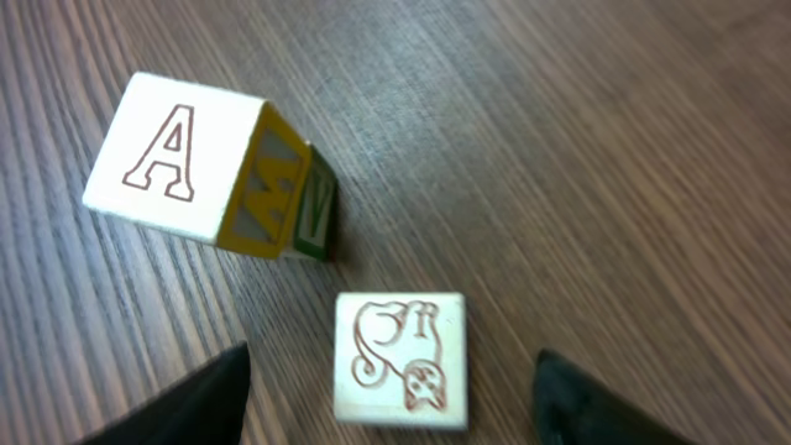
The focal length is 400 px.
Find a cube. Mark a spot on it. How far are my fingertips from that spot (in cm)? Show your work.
Where the fingertips would meet: pixel (390, 368), depth ≈ 9.5 cm
Cube: pixel (210, 172), depth ≈ 7.4 cm
Forward = object depth − fingertip depth = 7.4 − 9.5 = -2.1 cm
Right of the fingertips ≈ -3.3 cm
Down from the fingertips ≈ -4.4 cm
Distance = √(forward² + right² + down²) = √((-2.1)² + (-3.3)² + (-4.4)²) = 5.9 cm
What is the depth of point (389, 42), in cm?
14.4
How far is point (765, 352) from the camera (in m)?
0.111
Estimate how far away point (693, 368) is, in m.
0.112
